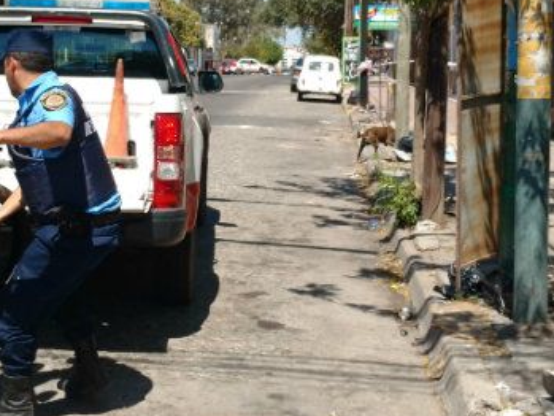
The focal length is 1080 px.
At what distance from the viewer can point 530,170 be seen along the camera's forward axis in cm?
608

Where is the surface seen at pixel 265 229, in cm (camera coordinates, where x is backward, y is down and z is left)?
(-1039, 20, 11)

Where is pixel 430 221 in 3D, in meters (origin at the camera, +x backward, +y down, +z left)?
(-9.78, 0.12, -1.37)

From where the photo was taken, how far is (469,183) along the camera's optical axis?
6.87m

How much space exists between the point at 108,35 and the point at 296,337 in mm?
2361

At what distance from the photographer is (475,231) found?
22.6 ft

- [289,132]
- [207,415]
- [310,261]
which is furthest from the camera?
[289,132]

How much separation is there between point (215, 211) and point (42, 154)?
6.68 metres

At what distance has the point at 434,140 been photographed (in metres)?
9.74

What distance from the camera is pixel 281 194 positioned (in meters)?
13.0

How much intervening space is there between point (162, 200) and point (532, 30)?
228 cm

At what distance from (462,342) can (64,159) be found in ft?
8.49

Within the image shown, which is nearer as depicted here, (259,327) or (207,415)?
(207,415)

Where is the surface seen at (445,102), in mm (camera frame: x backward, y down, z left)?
(-9905, -965, -1527)

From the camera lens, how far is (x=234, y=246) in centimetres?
943

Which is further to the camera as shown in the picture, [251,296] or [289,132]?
[289,132]

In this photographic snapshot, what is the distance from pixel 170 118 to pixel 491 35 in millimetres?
2466

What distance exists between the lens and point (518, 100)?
6121 millimetres

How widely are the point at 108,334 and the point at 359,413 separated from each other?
5.84 feet

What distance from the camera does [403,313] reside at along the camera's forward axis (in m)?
7.27

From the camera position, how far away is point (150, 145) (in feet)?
18.9

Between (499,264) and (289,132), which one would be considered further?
(289,132)

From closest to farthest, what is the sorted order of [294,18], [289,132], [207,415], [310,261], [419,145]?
[207,415], [310,261], [419,145], [289,132], [294,18]
